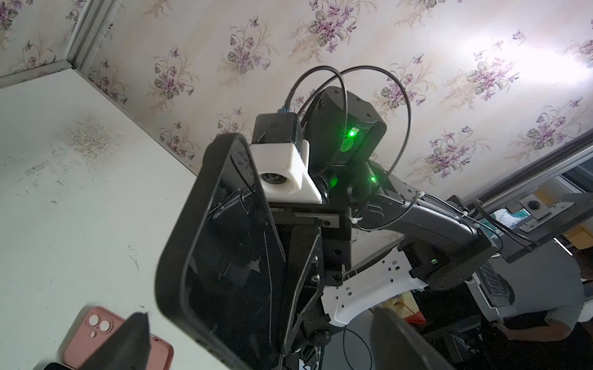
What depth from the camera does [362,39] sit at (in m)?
0.66

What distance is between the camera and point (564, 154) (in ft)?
2.52

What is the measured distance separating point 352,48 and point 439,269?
0.48m

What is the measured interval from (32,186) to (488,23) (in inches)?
37.23

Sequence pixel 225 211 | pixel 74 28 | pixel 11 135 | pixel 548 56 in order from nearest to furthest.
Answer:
pixel 225 211 → pixel 11 135 → pixel 74 28 → pixel 548 56

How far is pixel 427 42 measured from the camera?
0.67 meters

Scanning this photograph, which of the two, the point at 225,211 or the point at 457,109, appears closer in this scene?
the point at 225,211

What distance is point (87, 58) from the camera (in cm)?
66.4

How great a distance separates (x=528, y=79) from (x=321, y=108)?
0.66 metres

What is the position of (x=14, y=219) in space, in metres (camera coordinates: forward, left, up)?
(0.380, 0.424, -0.049)

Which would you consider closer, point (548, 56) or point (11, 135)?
point (11, 135)

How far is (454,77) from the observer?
2.318 ft

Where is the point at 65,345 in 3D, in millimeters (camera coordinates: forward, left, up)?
(359, 312, -202)

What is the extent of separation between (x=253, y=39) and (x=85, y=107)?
0.42m

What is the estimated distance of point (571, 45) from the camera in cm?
66.7

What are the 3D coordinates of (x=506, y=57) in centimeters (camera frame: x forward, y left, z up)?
(68.2, -46.9, 27.5)

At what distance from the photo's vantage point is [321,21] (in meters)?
0.64

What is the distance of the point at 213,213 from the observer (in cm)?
9.3

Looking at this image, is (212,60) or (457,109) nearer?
(212,60)

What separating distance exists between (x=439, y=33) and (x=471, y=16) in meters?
0.07

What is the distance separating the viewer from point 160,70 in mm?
693

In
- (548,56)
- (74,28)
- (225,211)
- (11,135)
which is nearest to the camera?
(225,211)

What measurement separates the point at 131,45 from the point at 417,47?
0.70 m
